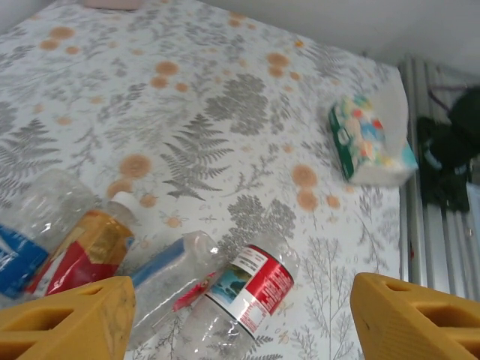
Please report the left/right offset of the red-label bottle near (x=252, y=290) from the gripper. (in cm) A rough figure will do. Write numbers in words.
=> one centimetre right
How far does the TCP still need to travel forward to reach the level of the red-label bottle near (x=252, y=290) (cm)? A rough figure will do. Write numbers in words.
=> thirteen centimetres
